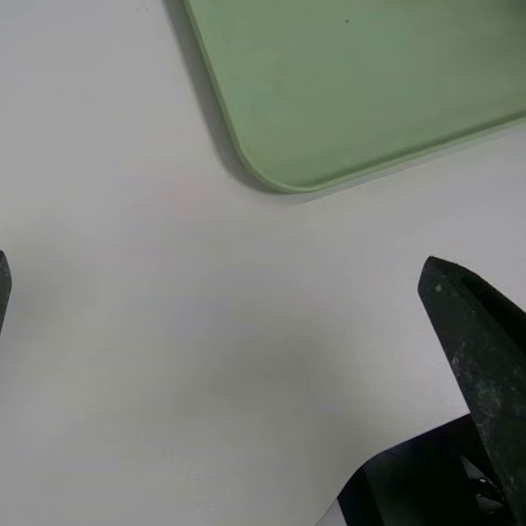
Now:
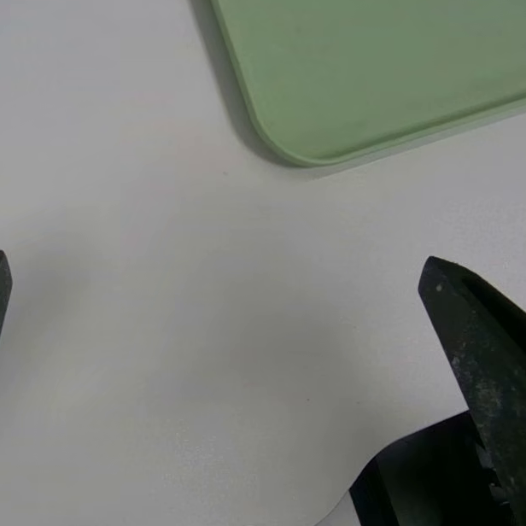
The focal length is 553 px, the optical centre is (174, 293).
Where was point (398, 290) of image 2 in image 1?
[376, 308]
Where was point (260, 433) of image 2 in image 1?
[248, 447]
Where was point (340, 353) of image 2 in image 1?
[323, 369]
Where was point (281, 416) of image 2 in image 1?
[267, 430]
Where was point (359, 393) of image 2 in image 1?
[342, 407]
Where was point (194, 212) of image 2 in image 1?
[181, 236]
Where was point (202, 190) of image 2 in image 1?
[189, 216]
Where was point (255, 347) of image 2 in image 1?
[242, 365]
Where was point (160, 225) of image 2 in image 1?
[149, 250]
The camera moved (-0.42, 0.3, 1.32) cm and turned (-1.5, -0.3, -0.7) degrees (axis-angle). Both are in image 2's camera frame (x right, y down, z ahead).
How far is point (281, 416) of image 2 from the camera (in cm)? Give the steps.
In image 1: (267, 430)
Lens distortion: small
Corrected for the turn = (267, 430) rotated by (1.5, 0.3, 0.7) degrees = (268, 416)
Shift in x = 268 - 281 = -13 px
Pixels from centre = 268 - 174 = 94 px
Depth = (focal length · move right - pixels from centre · move ahead) / shift = (553 · (-0.42) - 94 · 1.32) / (-13) = (-232.26 - 124.08) / (-13) = -356.34 / (-13) = 27.4 cm
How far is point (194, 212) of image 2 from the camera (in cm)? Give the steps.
In image 1: (181, 236)
Lens distortion: small
Corrected for the turn = (181, 236) rotated by (1.5, 0.3, 0.7) degrees = (185, 221)
Shift in x = 185 - 194 = -9 px, too small to triangulate
Depth by eye ≈ 26.4 cm
